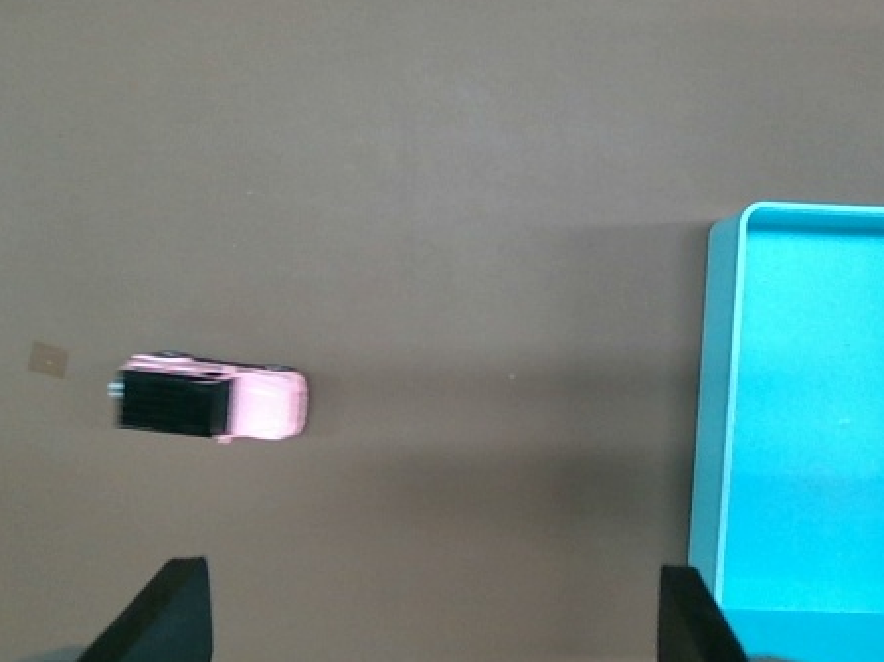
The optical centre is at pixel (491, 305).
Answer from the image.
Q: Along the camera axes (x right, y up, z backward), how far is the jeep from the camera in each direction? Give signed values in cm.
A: (-18.0, -6.6, -50.7)
